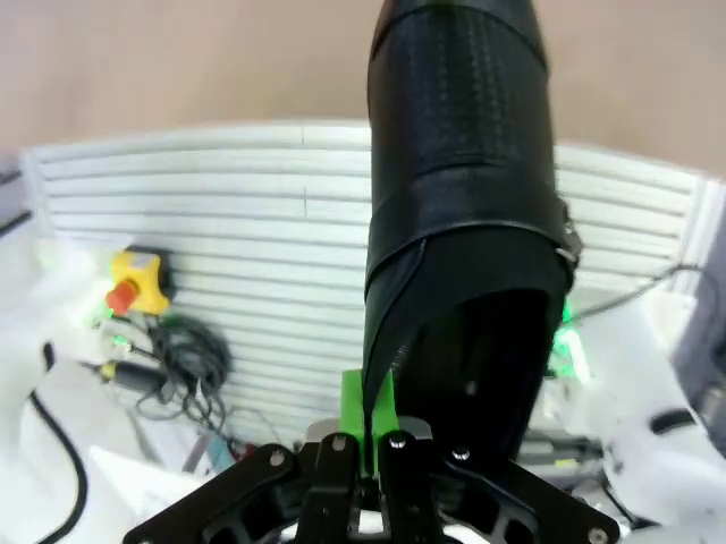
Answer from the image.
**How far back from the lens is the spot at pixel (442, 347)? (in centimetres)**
That's 15.1 cm.

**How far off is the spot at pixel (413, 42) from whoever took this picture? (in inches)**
5.0 in, roughly.

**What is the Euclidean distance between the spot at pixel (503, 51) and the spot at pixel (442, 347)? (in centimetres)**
About 11.1 cm.

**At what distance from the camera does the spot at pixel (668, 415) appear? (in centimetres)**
About 30.9 cm from the camera.

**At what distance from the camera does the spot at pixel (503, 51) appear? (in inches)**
The spot at pixel (503, 51) sits about 4.8 in away.

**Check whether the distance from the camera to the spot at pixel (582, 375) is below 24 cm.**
Nope.

